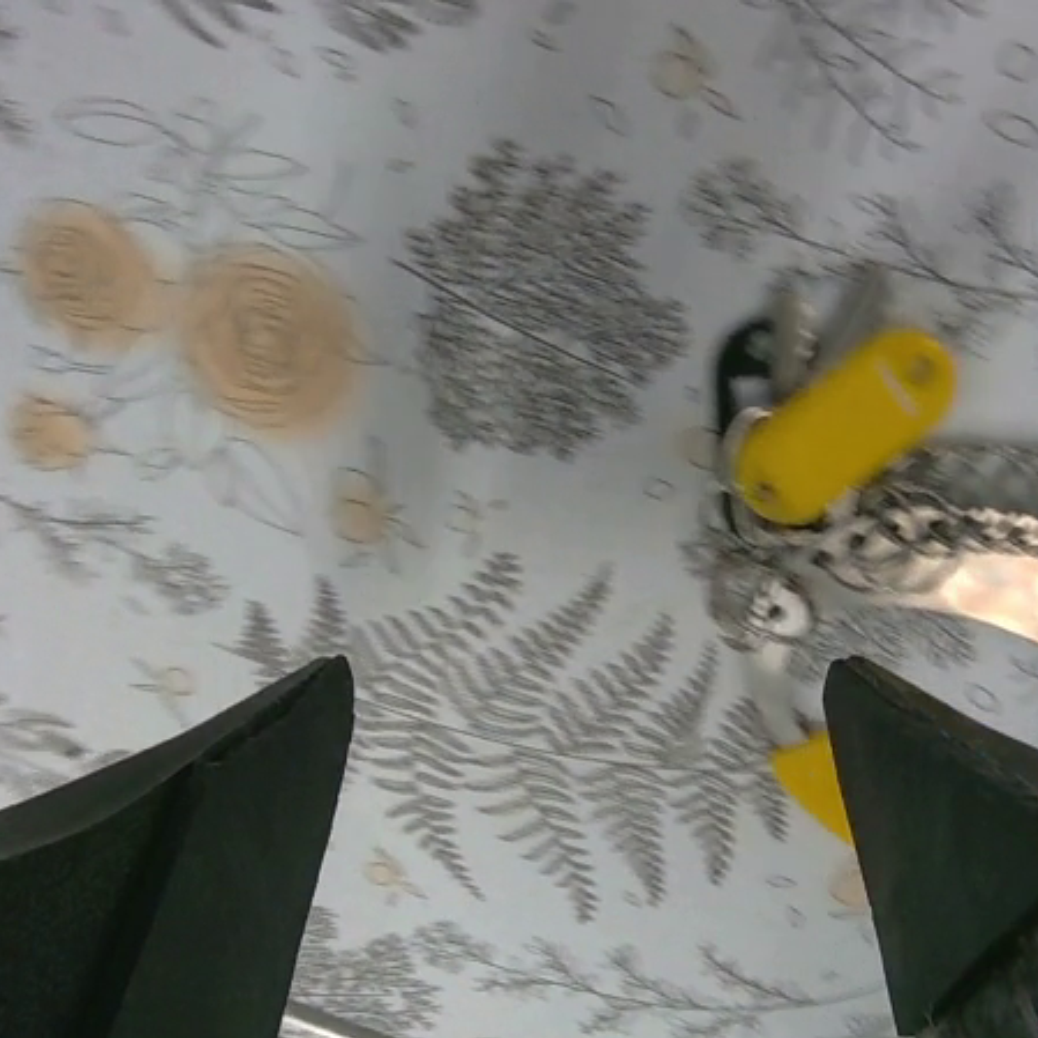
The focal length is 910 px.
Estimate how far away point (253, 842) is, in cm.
10.8
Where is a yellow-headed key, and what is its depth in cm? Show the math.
Location: (872, 405)
Opposite edges: (745, 501), (946, 352)
Apparent size = sqrt((946 - 745)**2 + (501 - 352)**2) = 250 px
Real size ~ 4.9 cm
Depth = focal length * real size / apparent size = 910 * 4.9 / 250 = 17.8 cm
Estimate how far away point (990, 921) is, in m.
0.09
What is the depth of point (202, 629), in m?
0.22
